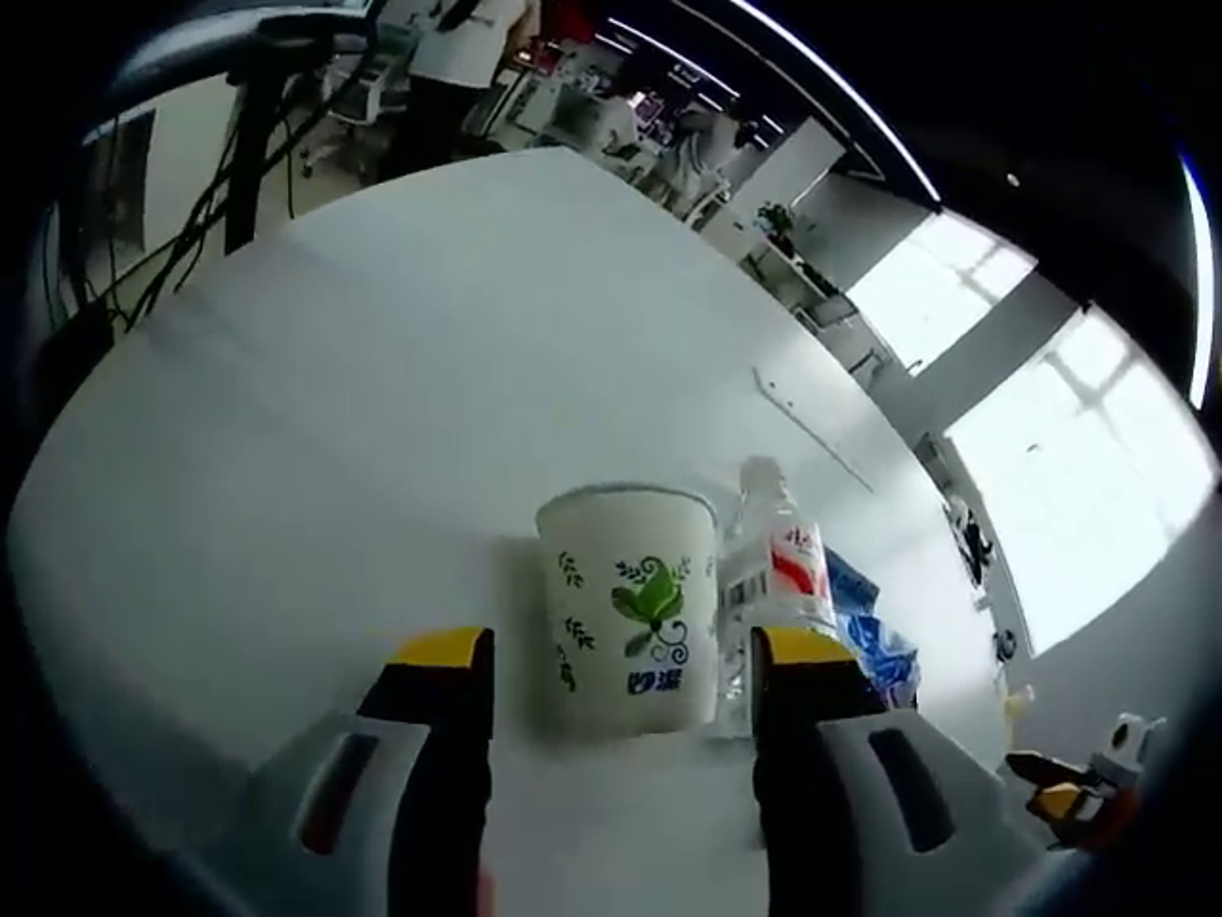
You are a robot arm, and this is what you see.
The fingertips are 0.04 m off the table.
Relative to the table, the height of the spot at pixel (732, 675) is 0.00 m.
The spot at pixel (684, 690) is 0.05 m above the table.
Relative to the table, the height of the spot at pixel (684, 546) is 0.07 m.
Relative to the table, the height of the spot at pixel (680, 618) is 0.06 m.
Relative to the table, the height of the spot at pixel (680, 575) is 0.07 m.
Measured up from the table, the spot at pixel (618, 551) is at 0.06 m.
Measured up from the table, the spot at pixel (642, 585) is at 0.06 m.
